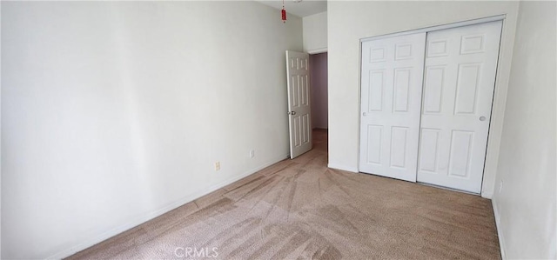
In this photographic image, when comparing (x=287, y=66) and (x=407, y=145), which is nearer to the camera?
(x=407, y=145)

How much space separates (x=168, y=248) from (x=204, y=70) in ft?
6.27

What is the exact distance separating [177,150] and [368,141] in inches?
98.1

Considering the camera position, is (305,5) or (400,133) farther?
(305,5)

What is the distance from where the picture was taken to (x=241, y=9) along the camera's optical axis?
3.26m

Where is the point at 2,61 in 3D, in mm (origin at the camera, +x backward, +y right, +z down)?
(-1619, -1859, -463)

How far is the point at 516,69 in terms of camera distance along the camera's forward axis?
2.08 meters

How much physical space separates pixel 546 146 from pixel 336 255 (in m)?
1.41

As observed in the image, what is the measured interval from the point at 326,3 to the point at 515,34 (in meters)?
2.30

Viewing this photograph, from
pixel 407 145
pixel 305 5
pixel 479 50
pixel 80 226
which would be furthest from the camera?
pixel 305 5

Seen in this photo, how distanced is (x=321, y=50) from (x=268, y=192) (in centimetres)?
270

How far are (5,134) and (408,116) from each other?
148 inches

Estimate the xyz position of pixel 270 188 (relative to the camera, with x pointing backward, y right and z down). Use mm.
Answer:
(-3119, -107, 756)

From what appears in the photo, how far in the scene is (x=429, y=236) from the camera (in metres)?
2.02

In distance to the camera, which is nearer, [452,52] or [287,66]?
[452,52]

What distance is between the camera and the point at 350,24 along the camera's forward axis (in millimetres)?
3172

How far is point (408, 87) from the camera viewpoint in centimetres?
294

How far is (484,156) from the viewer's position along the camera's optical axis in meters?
2.61

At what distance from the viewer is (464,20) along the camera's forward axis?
2473mm

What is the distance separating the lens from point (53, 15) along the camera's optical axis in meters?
1.80

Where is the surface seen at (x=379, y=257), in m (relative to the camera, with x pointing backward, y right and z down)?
(-1.81, 0.76, 0.96)

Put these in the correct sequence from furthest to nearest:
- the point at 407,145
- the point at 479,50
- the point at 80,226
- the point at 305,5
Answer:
1. the point at 305,5
2. the point at 407,145
3. the point at 479,50
4. the point at 80,226

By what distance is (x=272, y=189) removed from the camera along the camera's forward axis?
309 cm
